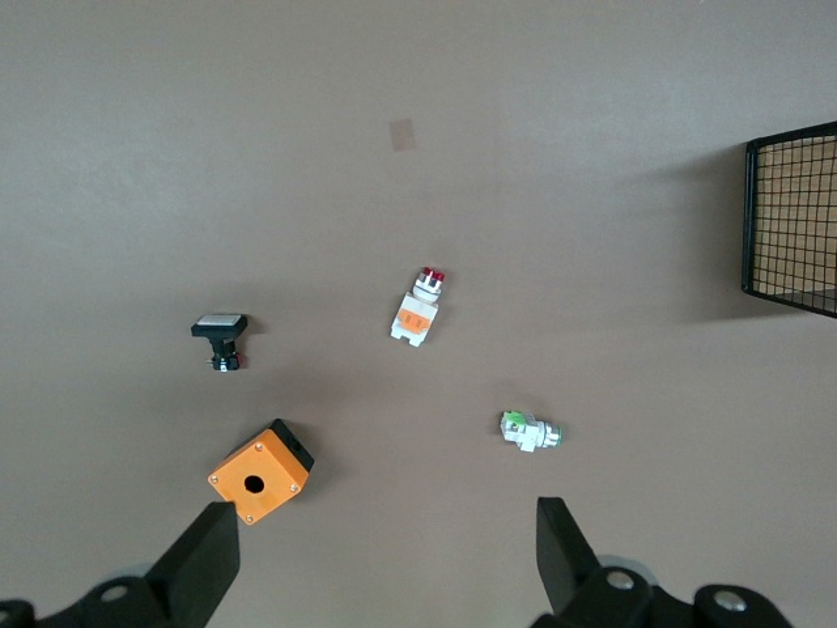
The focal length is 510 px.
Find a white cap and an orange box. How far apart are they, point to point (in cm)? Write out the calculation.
White cap: pixel (220, 335), depth ≈ 52.0 cm
Orange box: pixel (260, 472), depth ≈ 52.5 cm
Offset in the image plane ≈ 14.8 cm
Depth offset = 52.5 − 52.0 = 0.5 cm
Straight-line distance = √(offset in the image plane² + depth offset²) = √(14.8² + 0.5²) = 14.8 cm
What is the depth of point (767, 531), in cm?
61.0
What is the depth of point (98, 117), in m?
0.521
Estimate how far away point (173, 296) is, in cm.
56.2
